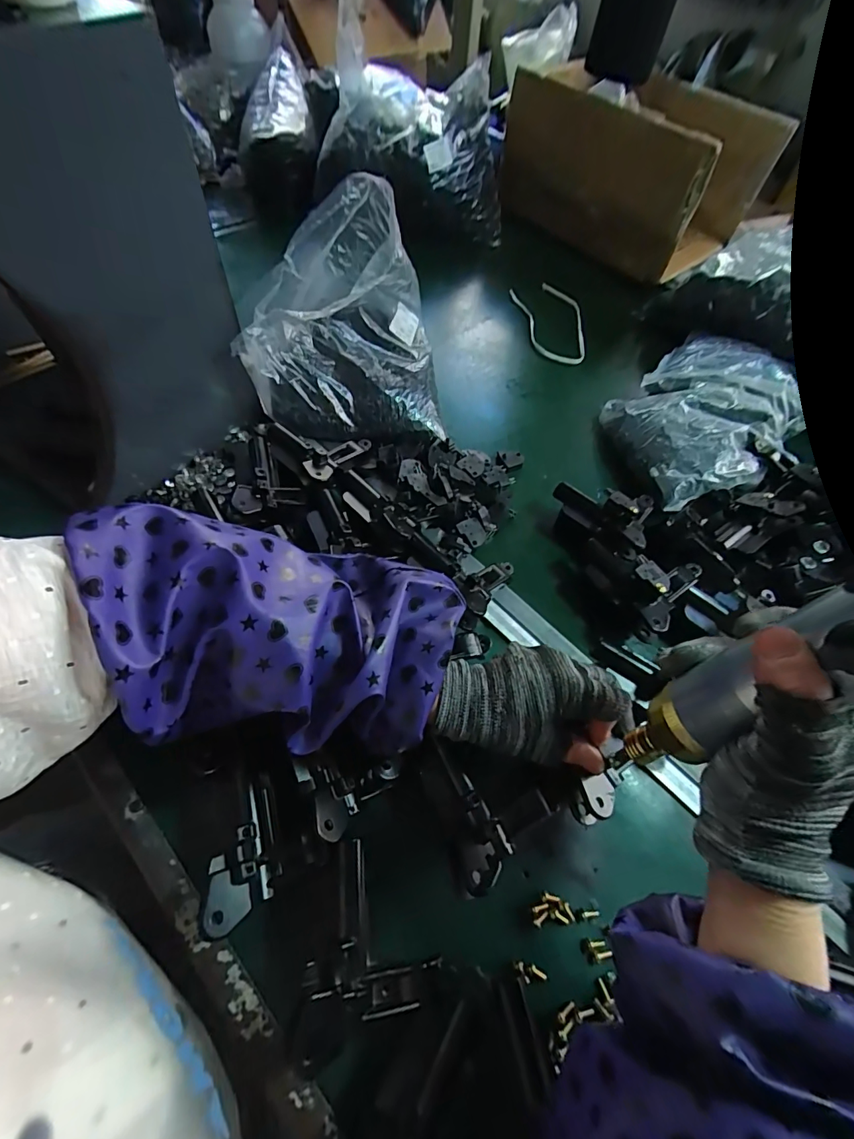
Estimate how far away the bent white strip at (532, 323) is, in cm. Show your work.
Edges: (542, 283), (579, 366)
Real size ≈ 12.5 cm
Size in pixels = sqrt((579 - 542)^2 + (366 - 283)^2) = 91 px
Focal length ≈ 470 px
Distance from the camera = focal length * real size / size in pixels = 470 * 12.5 / 91 = 64.6 cm
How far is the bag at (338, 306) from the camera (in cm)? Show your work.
Edges: (353, 174), (352, 440)
Real size ≈ 25.2 cm
Size in pixels = sqrt((353 - 352)^2 + (440 - 174)^2) = 266 px
Distance from the camera = focal length * real size / size in pixels = 470 * 25.2 / 266 = 44.5 cm
